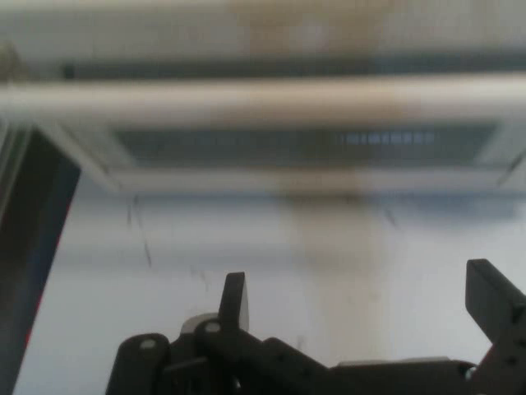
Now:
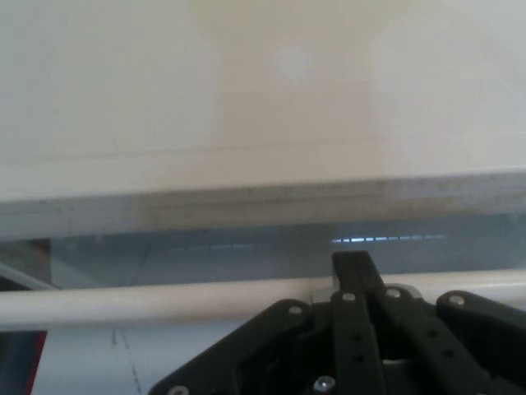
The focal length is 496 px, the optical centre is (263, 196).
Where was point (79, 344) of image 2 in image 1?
[97, 222]
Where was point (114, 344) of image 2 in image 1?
[129, 223]
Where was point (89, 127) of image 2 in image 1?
out of view
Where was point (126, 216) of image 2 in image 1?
[144, 38]
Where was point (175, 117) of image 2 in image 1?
out of view
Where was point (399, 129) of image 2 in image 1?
out of view
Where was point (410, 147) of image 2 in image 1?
out of view
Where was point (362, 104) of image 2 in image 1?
out of view
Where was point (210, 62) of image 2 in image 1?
out of view
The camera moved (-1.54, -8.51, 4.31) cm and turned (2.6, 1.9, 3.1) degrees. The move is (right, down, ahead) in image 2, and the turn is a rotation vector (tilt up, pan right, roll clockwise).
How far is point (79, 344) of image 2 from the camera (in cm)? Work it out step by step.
Match in image 1: (97, 222)
Lens distortion: small
Corrected for the turn = (97, 222) rotated by (-2.6, -1.9, -3.1) degrees = (80, 255)
Disparity in y = 255 - 344 = -89 px
Pixels from centre = 255 - 196 = 59 px
Depth = (focal length × move down - pixels from centre × move ahead) / disparity = (496 × (-8.51) - 59 × 4.31) / (-89) = (-4220.96 - 254.29) / (-89) = -4475.25 / (-89) = 50.3 cm
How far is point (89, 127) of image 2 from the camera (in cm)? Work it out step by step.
Match in image 1: out of view, so can't triangulate
Depth by eye ≈ 26.1 cm
